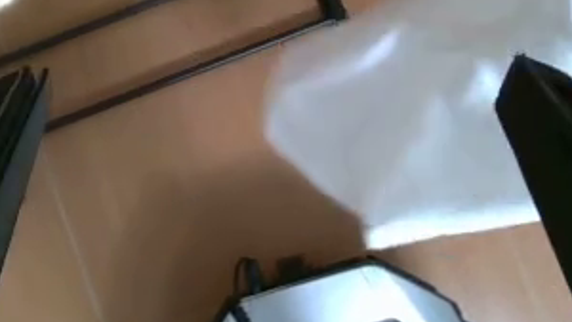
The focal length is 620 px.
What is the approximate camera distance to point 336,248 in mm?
1270

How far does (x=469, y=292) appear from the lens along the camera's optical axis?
4.336 ft

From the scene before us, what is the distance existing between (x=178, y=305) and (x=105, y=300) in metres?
0.143

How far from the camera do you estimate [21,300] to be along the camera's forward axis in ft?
3.954

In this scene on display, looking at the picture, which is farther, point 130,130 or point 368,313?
point 130,130

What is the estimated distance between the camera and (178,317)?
1240 millimetres

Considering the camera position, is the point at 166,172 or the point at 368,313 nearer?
the point at 368,313

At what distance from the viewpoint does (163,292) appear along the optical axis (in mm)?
1238

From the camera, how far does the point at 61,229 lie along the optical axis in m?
1.220

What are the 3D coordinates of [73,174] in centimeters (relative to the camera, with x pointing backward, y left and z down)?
(-122.6, 42.9, 2.6)

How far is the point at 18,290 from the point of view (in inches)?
47.43

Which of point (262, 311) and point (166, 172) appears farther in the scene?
point (166, 172)

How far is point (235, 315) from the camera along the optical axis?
3.265ft

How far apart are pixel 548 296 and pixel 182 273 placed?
0.743 m

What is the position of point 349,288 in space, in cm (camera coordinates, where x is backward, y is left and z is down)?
(-102.9, -9.9, 20.2)

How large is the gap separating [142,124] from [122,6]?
0.251 metres

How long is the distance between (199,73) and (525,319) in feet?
2.712

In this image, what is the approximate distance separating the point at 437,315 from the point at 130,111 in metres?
0.686

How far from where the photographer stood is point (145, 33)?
1251 mm

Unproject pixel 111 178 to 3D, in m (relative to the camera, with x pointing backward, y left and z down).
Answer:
(-1.234, 0.352, 0.034)

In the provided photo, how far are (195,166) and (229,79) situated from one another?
0.192m
